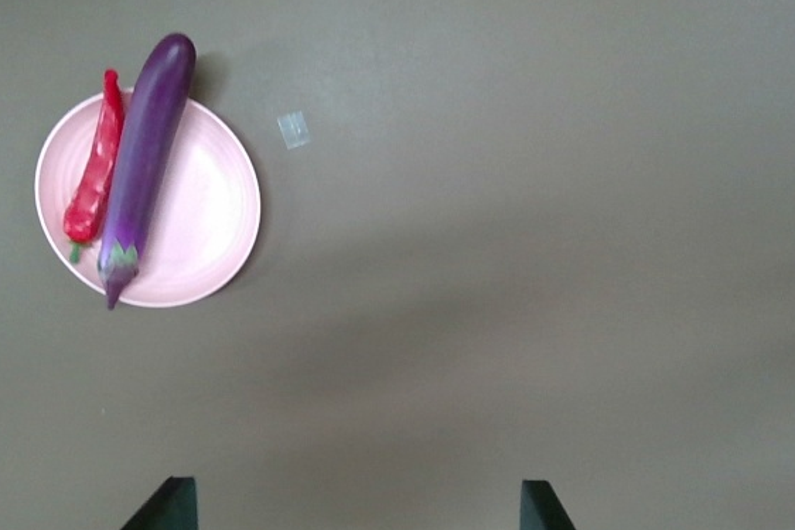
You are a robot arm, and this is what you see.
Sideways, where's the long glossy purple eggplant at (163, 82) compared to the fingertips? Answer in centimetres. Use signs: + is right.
-18.0
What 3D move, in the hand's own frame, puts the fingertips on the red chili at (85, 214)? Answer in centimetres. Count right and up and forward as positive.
(-27.0, 9.6, 33.5)
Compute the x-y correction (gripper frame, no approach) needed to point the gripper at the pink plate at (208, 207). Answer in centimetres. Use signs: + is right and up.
(-17.0, 10.3)
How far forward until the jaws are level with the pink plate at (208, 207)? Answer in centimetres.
36.8
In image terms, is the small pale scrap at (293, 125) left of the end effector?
Yep.
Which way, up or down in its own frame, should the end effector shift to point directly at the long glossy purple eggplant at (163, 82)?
up
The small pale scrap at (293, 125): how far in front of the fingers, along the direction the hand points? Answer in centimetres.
36.8
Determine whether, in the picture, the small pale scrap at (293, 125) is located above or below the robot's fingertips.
Above.
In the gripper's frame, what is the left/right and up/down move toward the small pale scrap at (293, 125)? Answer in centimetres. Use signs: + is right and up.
(-8.7, 18.0)
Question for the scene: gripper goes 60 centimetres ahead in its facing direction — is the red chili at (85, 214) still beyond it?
Nope.
